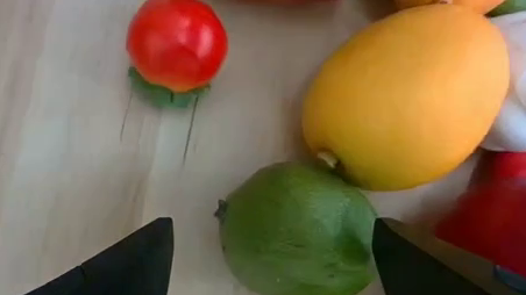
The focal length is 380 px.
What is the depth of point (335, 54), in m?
0.12
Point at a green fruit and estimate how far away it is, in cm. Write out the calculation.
Pixel: (297, 217)
Edges: (220, 233), (371, 236)
Size in the image = √((371 - 220)² + (236 - 233)²) = 151 px
Real size ≈ 4.6 cm
Depth = focal length × real size / size in the image = 380 × 4.6 / 151 = 11.6 cm
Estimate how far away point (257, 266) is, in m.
0.11
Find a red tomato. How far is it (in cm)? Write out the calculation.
Pixel: (177, 41)
Edges: (133, 21), (220, 64)
Size in the image = √((220 - 133)² + (64 - 21)²) = 97 px
Real size ≈ 2.9 cm
Depth = focal length × real size / size in the image = 380 × 2.9 / 97 = 11.4 cm
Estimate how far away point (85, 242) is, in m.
0.13
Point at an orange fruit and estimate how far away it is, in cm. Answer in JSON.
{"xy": [407, 91], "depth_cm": 10.7}
